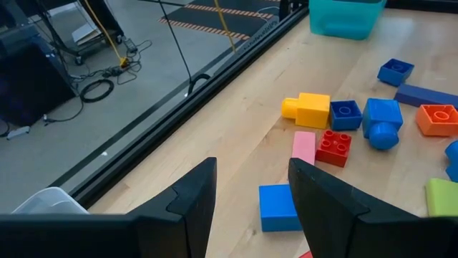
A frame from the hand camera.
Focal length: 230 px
Query: If a tool must reach the blue square block seen at (277,210) from the side facing the blue brick seen at (346,112), is that right or left, from the camera's view?
Result: right
Query: If you set aside whichever of the blue brick seen at (346,112) and the blue square block seen at (277,210) is farther from the camera, is the blue brick seen at (346,112) what remains?
Result: no
Query: If you cut out the blue square block seen at (277,210) and the blue brick seen at (346,112) and pasted them in a row reversing their left-to-right order, which would be leftmost, the blue square block seen at (277,210) or the blue brick seen at (346,112)?
Result: the blue brick
Query: Viewed upside down, would the blue square block seen at (277,210) look higher in the photo than the pink block seen at (304,137)?
Result: yes
Query: In the OpenGL convention, where the camera looks down the negative z axis, which object has the more negative z value, the blue square block seen at (277,210) or the blue brick seen at (346,112)?
Result: the blue brick
